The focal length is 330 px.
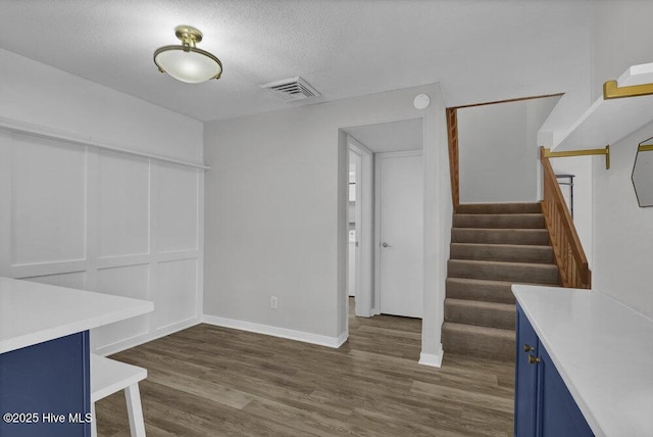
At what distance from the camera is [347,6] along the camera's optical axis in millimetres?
1867

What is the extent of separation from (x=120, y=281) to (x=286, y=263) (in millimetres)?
1575

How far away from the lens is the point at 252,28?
207 centimetres

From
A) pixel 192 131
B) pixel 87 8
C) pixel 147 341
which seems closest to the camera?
pixel 87 8

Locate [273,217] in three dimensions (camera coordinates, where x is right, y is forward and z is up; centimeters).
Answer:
(-57, 354, 1)

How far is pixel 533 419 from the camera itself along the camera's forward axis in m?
1.22

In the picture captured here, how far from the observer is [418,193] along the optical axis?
4199mm

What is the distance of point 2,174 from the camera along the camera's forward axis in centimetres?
233

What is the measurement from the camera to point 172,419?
1993 mm

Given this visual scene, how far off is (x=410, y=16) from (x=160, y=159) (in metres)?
2.76

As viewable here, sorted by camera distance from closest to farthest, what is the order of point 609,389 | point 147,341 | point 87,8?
point 609,389, point 87,8, point 147,341

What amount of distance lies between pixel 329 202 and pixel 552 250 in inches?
101

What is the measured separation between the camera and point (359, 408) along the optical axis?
2.13 meters

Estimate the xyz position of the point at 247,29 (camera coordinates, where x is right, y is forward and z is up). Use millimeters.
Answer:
(-504, 2080, 1207)

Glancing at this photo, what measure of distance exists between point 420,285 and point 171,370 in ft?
9.55

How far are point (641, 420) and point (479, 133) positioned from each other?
5908 mm

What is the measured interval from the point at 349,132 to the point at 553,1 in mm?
1894

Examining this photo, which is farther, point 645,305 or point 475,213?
point 475,213

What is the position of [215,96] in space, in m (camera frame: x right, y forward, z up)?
(-1.10, 3.23, 1.21)

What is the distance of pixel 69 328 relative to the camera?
996mm

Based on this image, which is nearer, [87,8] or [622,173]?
[622,173]

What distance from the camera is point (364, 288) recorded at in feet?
13.9

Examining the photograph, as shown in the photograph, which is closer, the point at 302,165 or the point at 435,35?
the point at 435,35
